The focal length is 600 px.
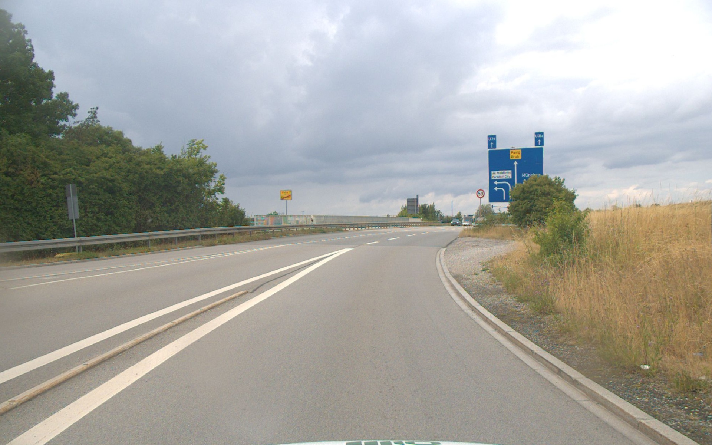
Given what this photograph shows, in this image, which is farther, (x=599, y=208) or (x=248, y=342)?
(x=599, y=208)

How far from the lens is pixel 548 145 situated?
3946 centimetres

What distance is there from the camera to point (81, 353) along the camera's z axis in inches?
275

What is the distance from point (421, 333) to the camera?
8.40 metres

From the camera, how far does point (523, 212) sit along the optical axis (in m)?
32.1

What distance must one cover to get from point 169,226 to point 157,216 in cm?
155

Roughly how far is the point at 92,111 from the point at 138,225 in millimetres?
7207

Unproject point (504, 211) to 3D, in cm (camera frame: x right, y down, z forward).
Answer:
(901, -46, 3782)

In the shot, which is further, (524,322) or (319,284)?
(319,284)

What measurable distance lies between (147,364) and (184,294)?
6256 mm

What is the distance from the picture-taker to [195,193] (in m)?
36.8

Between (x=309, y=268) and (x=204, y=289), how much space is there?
534 centimetres

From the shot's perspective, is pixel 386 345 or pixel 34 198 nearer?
pixel 386 345

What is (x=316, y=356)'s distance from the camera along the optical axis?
271 inches

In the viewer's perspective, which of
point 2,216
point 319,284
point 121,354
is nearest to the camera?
point 121,354

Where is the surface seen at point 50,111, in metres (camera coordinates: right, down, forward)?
(-17.81, -5.88, 34.32)

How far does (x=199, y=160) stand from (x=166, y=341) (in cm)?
3039

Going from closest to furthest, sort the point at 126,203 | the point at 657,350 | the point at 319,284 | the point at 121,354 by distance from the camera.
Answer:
the point at 657,350
the point at 121,354
the point at 319,284
the point at 126,203

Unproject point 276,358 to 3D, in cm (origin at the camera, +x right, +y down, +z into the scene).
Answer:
(-96, 150, 674)

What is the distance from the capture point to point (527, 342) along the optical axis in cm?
735

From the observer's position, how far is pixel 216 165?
39.3 m

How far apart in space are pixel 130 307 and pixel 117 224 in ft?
73.6

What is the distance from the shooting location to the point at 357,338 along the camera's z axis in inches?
312
